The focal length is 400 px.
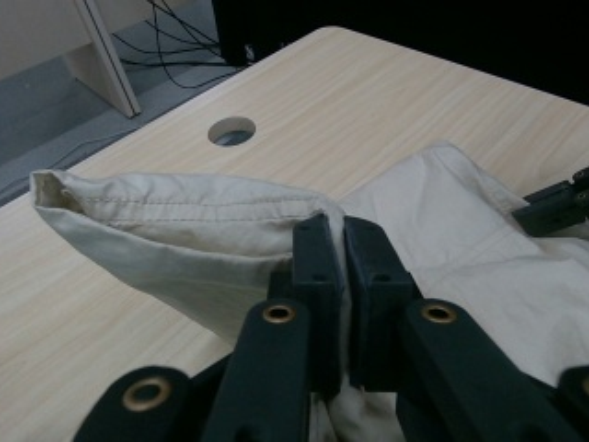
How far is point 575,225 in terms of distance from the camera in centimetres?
28.3

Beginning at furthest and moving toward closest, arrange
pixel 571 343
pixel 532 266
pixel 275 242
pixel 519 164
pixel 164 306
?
pixel 519 164 > pixel 164 306 > pixel 532 266 > pixel 571 343 > pixel 275 242

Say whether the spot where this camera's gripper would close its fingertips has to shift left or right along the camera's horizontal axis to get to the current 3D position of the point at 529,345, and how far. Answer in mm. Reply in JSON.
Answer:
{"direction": "right", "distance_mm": 122}

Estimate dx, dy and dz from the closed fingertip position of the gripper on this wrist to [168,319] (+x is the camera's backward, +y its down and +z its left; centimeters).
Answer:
(-16.3, 6.0, 9.9)

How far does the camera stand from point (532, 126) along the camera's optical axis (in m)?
0.377

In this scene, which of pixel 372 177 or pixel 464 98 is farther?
pixel 464 98

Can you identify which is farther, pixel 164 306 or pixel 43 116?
pixel 43 116

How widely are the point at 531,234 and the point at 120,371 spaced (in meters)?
0.293

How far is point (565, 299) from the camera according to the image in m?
0.235

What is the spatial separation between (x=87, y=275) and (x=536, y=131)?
413 millimetres

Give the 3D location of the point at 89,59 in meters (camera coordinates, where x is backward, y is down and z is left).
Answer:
(-1.602, -0.643, 0.818)

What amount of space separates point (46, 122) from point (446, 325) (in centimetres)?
205.4

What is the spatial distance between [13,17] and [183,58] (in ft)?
2.614

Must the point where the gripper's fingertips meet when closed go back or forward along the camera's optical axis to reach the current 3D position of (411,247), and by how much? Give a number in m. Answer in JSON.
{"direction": "forward", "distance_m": 0.167}

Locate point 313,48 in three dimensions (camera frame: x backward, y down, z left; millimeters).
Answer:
(-516, -223, -25)

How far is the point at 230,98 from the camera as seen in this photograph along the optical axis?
1.489ft

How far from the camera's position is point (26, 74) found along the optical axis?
203.4 cm

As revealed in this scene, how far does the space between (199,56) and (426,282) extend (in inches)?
77.52

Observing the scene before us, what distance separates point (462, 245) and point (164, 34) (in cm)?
196.4

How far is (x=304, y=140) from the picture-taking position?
0.392 m

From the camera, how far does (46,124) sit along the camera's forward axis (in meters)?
1.730

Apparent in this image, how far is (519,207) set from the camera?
0.288 metres

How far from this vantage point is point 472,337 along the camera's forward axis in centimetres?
6.2

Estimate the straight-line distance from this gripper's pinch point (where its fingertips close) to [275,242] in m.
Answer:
0.021

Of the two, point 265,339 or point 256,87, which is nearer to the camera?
point 265,339

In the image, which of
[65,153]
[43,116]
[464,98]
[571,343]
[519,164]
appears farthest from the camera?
[43,116]

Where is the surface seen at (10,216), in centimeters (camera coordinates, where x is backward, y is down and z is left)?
(-35.9, -0.4, 25.3)
